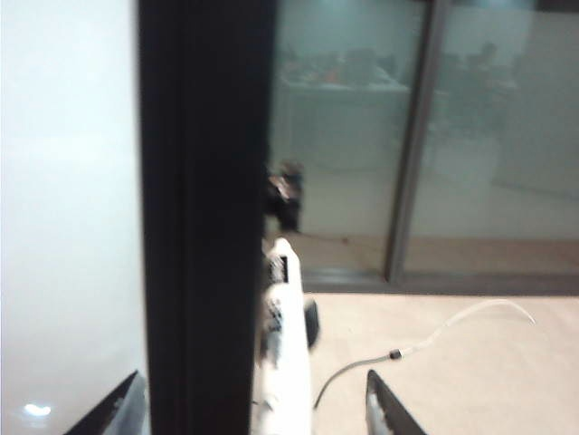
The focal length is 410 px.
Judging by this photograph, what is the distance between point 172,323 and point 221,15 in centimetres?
8.4

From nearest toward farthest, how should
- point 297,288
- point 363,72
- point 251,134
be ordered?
1. point 251,134
2. point 297,288
3. point 363,72

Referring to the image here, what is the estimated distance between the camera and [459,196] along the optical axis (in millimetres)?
1506

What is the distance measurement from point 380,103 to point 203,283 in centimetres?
132.3

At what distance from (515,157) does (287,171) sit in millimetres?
1566

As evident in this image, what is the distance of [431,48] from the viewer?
4.104ft

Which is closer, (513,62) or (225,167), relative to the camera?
(225,167)

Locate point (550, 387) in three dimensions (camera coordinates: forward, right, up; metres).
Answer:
(1.340, 0.833, -0.556)

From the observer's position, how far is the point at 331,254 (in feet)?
5.243

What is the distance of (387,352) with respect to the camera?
147.5cm

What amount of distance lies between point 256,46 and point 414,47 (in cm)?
133.5

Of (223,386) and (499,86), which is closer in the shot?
(223,386)

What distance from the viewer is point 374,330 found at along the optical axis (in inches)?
62.87

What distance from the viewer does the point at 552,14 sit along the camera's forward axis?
49.98 inches

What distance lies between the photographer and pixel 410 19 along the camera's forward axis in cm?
124.2

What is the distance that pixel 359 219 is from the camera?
5.009 feet

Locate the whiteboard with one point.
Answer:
[63,227]

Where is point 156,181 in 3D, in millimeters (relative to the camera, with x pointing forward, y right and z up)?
(110, -37, 9)
